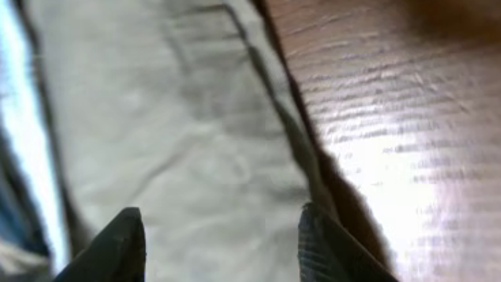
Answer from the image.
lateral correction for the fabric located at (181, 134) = left
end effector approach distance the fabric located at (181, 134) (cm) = 6.9
